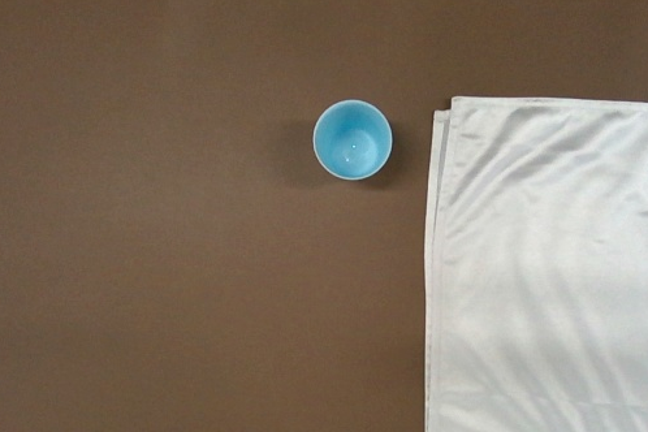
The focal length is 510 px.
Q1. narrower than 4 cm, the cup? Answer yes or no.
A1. no

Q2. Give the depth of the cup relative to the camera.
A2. 56.5 cm

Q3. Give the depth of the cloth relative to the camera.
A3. 58.3 cm

